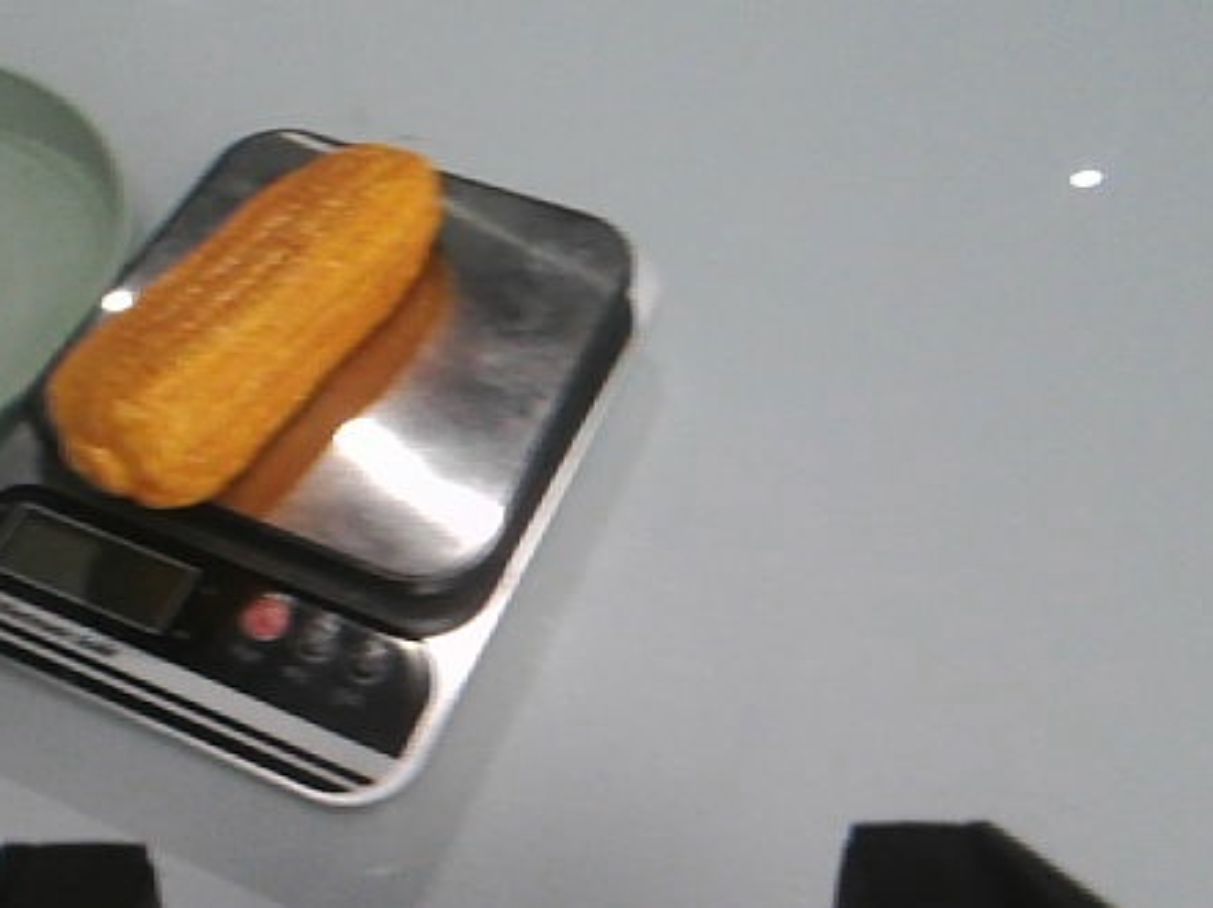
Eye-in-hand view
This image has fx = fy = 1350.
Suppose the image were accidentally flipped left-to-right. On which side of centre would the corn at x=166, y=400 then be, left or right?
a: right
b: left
a
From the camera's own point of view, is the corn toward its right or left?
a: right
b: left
b
